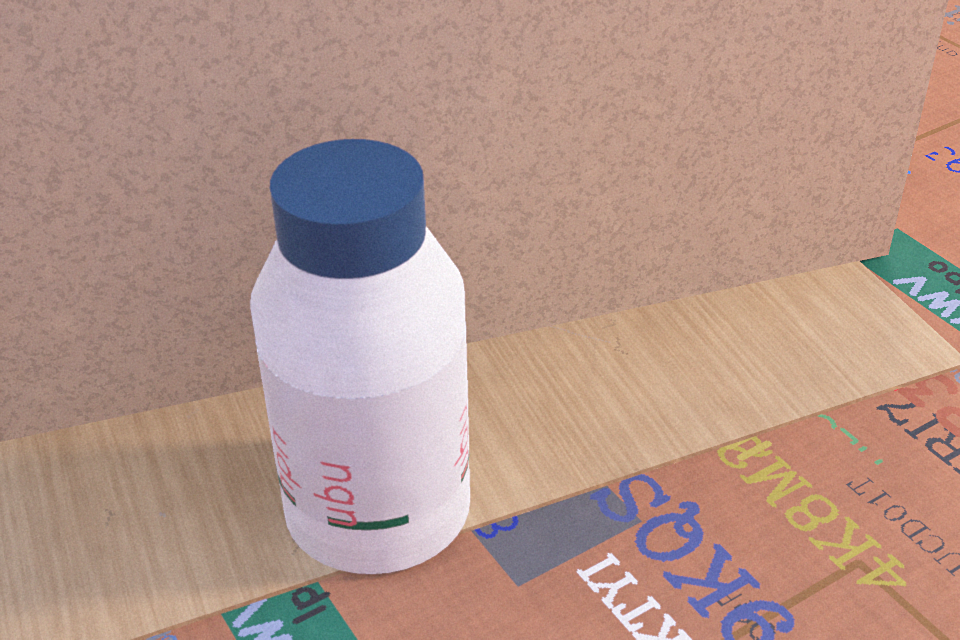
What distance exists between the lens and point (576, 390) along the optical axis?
33.9 centimetres

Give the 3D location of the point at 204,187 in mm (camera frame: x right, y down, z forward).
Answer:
(-64, -31, 300)

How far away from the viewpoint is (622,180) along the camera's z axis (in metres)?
0.34

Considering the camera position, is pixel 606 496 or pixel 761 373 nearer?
pixel 606 496

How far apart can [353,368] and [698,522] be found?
0.10m

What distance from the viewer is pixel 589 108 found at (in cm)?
31.9

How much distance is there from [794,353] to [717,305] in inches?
1.09

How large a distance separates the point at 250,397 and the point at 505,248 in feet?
0.26

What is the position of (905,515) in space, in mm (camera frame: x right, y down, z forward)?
(101, 47, 306)

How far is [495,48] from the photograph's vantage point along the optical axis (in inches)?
11.82

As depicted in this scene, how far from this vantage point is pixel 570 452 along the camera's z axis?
12.68 inches

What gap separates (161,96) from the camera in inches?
11.13

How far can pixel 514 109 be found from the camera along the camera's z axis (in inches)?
12.29

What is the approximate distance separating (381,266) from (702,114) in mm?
119

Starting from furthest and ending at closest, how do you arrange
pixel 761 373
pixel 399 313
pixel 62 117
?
pixel 761 373
pixel 62 117
pixel 399 313

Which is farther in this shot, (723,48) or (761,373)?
(761,373)

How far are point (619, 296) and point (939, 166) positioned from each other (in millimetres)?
134

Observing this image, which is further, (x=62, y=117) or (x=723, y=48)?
(x=723, y=48)

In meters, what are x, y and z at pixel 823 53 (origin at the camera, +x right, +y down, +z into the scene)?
(0.088, -0.068, 0.330)

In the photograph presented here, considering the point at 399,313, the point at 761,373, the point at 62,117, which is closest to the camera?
the point at 399,313

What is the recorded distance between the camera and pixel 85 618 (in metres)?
0.28

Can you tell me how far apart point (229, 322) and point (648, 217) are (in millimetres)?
114

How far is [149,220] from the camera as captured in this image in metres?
0.30
